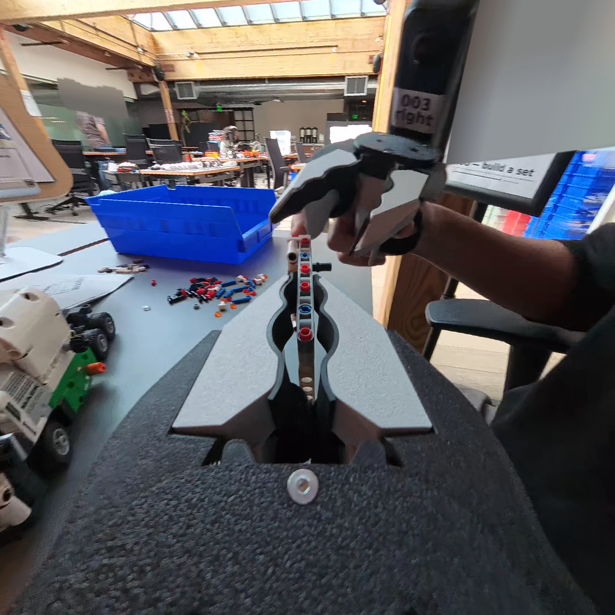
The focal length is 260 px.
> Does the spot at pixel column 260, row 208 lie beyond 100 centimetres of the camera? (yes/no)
no
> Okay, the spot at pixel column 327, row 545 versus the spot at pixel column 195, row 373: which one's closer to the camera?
the spot at pixel column 327, row 545
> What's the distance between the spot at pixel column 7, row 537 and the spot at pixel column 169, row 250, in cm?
42.6 centimetres
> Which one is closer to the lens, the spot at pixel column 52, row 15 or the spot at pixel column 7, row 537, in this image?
the spot at pixel column 7, row 537
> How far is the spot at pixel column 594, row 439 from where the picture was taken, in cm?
18.7 centimetres
